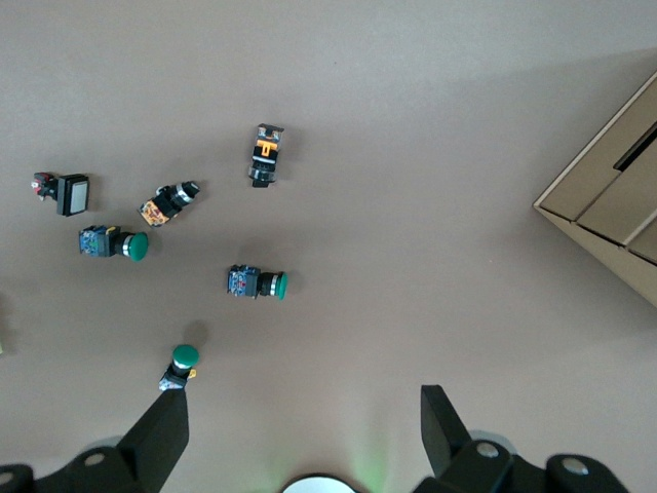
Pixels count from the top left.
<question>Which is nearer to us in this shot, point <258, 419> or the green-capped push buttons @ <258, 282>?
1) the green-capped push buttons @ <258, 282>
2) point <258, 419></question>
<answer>1</answer>
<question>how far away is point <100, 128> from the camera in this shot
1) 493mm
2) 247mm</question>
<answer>1</answer>
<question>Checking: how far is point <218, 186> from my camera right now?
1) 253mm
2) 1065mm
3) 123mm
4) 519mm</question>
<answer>4</answer>
